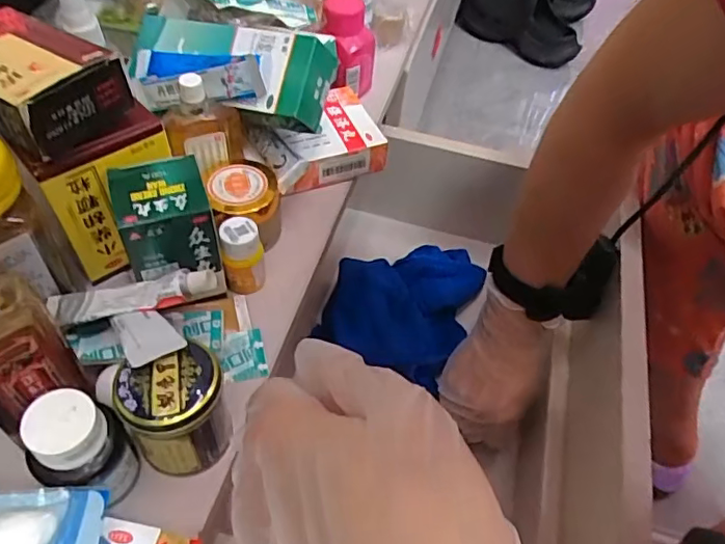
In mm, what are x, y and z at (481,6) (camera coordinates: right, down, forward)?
(246, -549, 1214)

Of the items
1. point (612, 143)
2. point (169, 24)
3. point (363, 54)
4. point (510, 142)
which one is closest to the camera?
point (612, 143)

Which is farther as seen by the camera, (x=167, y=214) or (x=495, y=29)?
(x=495, y=29)

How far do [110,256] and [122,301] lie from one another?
0.062m

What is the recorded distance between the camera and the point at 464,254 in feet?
2.170

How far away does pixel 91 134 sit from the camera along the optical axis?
1.069 feet

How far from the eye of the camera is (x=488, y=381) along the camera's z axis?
50.8 cm

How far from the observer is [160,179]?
34.1 centimetres

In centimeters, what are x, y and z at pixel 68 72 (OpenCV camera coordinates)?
(-15.2, -10.3, 30.4)

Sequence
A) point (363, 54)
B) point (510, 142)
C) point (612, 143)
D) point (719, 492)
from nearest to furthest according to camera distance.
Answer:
point (612, 143) → point (363, 54) → point (719, 492) → point (510, 142)

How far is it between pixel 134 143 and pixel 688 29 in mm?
311

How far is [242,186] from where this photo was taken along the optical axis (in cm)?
40.5

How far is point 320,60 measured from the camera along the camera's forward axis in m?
0.402

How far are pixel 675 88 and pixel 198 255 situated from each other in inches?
11.08

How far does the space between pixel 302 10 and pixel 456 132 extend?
0.681 metres

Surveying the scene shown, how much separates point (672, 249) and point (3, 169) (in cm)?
49.9

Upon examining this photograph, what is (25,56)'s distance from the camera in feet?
1.028

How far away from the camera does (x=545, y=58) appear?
122.1 cm

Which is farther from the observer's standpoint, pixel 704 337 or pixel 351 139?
pixel 704 337

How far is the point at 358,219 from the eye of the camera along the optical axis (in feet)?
2.292

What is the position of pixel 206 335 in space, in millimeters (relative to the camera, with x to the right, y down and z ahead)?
(-94, 38, 354)

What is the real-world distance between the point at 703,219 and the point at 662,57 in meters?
0.203

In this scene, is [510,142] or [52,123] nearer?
[52,123]
